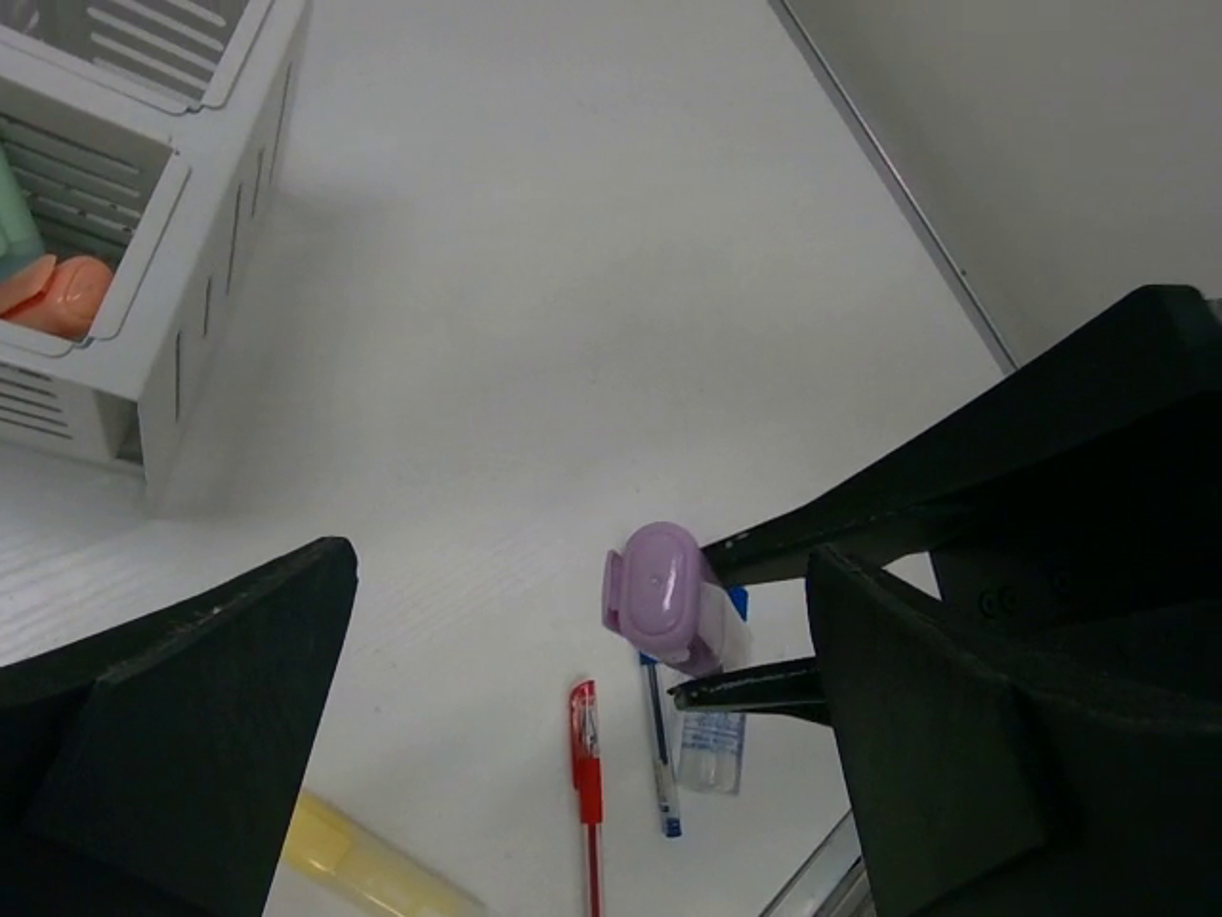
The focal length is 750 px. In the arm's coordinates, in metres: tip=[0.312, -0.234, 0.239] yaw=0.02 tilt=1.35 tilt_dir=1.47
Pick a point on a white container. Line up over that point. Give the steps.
White container: at (142, 180)
Going straight down, the gripper lands at: (355, 695)
Error right in the picture ≈ -0.113 m
Error up in the picture ≈ 0.144 m
Picture right, in the arm's axes = (cos(yaw), sin(yaw)) = (cos(0.02), sin(0.02)) = (1.000, 0.020)
Picture up, in the arm's axes = (-sin(yaw), cos(yaw)) = (-0.020, 1.000)
Move = error right * picture right + error up * picture up = -0.113 * (1.000, 0.020) + 0.144 * (-0.020, 1.000) = (-0.116, 0.142) m
New position = tip + move = (0.312, -0.234) + (-0.116, 0.142) = (0.196, -0.092) m
Length of the move = sqrt((-0.116)^2 + 0.142^2) = 0.183 m
Lined up to begin with (within 0.02 m)? 0.183 >= 0.02, so no
